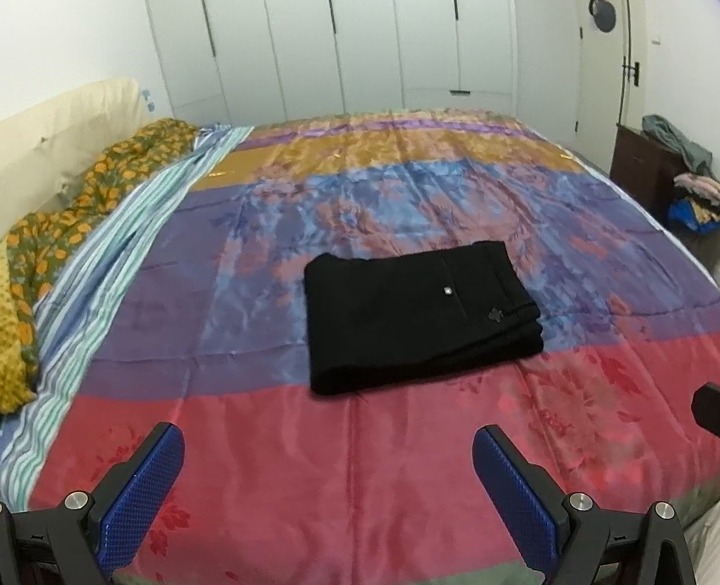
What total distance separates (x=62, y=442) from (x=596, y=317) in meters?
0.820

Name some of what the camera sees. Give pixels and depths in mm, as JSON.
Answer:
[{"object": "orange patterned blanket", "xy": [49, 247], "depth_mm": 560}, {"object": "black pants", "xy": [416, 315], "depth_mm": 440}, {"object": "striped floral bedspread", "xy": [387, 461], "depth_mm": 321}]

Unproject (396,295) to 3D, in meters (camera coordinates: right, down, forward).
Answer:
(0.049, 0.004, 0.468)

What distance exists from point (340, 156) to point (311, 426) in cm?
86.5

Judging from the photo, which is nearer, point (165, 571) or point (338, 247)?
point (165, 571)

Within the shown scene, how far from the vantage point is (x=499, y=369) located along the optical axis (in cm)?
40.0

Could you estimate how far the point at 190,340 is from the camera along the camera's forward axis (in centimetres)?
46.9

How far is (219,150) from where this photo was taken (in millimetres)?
1210

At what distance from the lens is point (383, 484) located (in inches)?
11.85

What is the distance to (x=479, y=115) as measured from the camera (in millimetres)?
1432

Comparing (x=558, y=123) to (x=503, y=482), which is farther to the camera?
(x=558, y=123)

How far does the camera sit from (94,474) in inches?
11.49

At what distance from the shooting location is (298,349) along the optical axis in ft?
1.476

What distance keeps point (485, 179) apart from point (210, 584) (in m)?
0.934

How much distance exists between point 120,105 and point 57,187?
1.931 feet

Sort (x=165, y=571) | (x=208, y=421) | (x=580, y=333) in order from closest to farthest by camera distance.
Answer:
(x=165, y=571), (x=208, y=421), (x=580, y=333)

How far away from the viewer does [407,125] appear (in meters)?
1.245

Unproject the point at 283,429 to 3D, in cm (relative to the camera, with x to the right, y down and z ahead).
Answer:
(-8.4, 15.2, 35.7)
